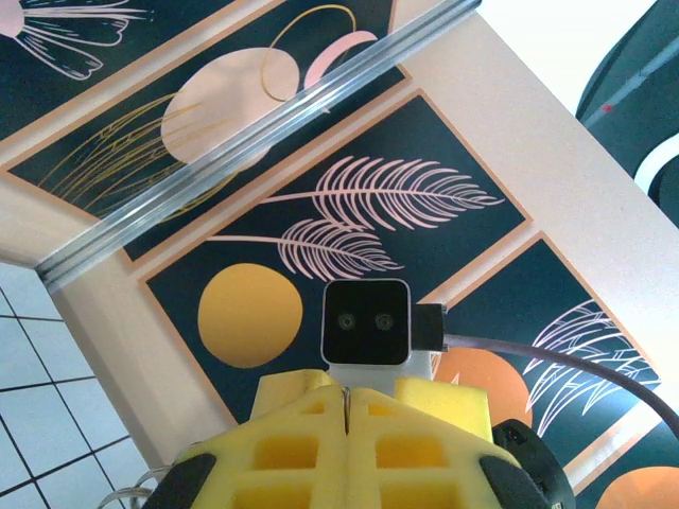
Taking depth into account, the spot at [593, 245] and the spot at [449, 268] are 262 millimeters apart.
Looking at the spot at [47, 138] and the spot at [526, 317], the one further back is the spot at [526, 317].
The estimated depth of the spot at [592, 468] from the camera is 671 millimeters.
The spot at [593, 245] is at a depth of 737 millimeters.
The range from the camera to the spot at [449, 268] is 733 millimeters.
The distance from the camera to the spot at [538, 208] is 751 millimeters.
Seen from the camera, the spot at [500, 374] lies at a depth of 698 millimeters.
